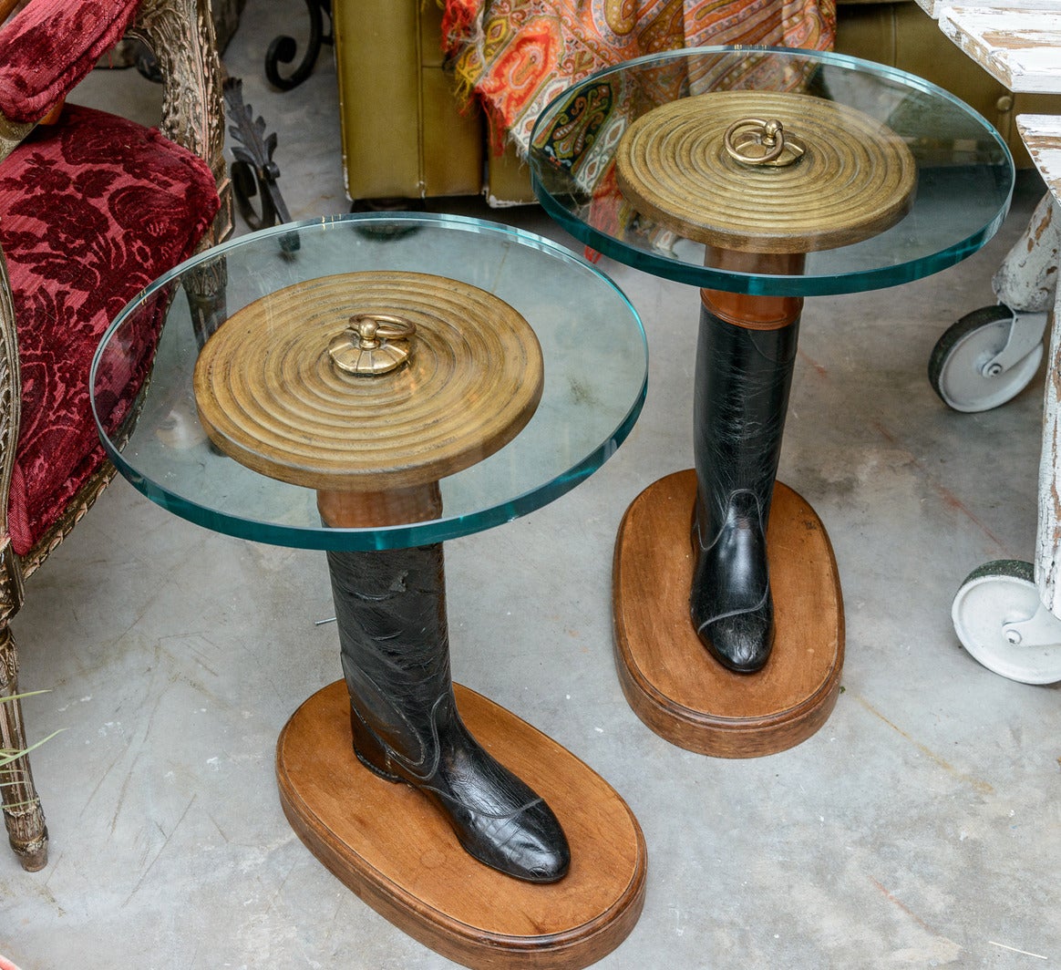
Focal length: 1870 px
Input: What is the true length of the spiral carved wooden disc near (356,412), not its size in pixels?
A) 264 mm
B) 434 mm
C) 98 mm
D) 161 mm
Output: A) 264 mm
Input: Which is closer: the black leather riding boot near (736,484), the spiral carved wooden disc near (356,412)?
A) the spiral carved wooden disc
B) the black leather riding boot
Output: A) the spiral carved wooden disc
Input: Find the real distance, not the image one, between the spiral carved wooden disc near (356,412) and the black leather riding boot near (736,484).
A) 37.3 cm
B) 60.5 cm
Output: B) 60.5 cm
